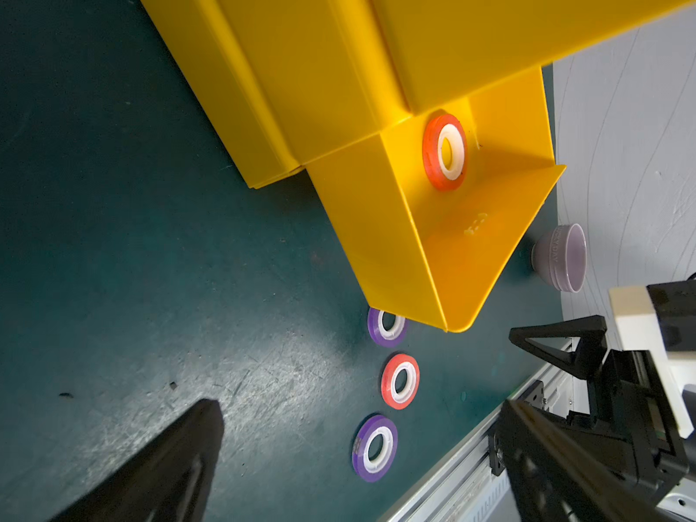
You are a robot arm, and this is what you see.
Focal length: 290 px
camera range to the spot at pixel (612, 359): 24.8 centimetres
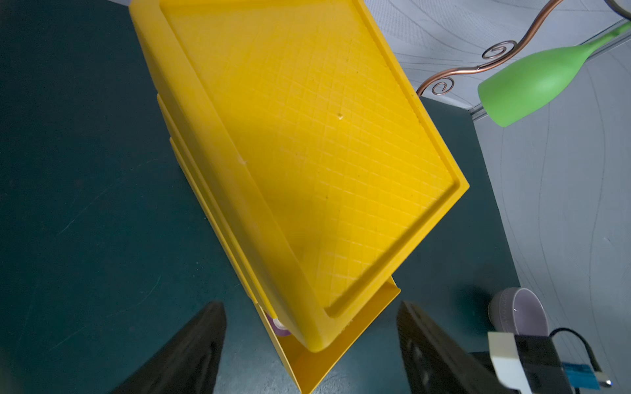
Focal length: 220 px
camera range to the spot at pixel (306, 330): 11.1 centimetres
